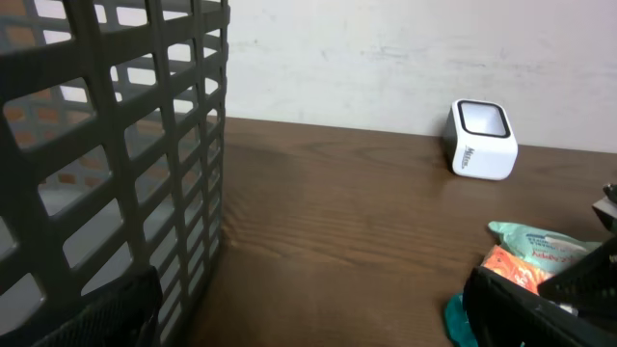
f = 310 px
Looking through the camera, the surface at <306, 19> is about 50.1 cm away.
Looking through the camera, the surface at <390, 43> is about 51.4 cm away.
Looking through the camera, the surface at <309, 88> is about 56.1 cm away.
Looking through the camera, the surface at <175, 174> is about 16.5 cm away.
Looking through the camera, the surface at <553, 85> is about 52.8 cm away.
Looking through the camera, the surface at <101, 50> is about 9.7 cm away.
